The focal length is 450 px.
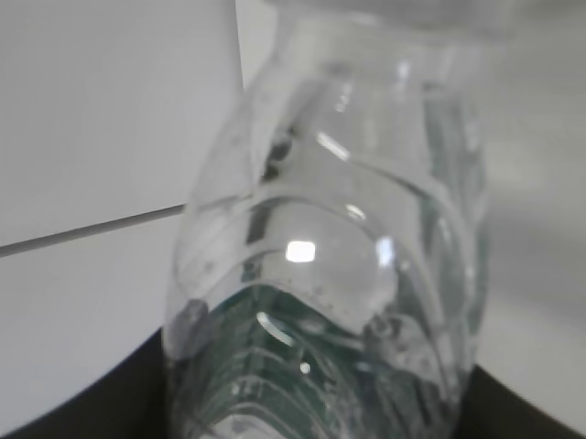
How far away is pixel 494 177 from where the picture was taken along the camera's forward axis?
235mm

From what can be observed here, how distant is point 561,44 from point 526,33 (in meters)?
0.017

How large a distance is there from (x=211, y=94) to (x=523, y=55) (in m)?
0.258

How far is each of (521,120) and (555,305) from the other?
92 mm

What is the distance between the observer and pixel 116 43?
345 millimetres

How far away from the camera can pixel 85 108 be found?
33.9 centimetres

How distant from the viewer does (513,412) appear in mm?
74

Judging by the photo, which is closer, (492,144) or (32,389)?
(492,144)

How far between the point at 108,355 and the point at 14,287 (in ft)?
0.318

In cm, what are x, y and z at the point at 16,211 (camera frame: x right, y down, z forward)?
(-19.7, 0.5, 32.4)

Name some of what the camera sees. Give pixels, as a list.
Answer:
- clear bottle (330, 255)

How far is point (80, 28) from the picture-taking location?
1.082 feet

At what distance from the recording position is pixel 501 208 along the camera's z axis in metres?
0.235

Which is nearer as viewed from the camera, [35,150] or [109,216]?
[35,150]

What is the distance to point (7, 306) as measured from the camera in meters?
0.332

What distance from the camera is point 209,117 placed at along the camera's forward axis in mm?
396

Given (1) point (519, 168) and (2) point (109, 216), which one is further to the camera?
(2) point (109, 216)

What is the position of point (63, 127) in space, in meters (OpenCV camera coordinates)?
(-0.168, -0.056, 0.333)
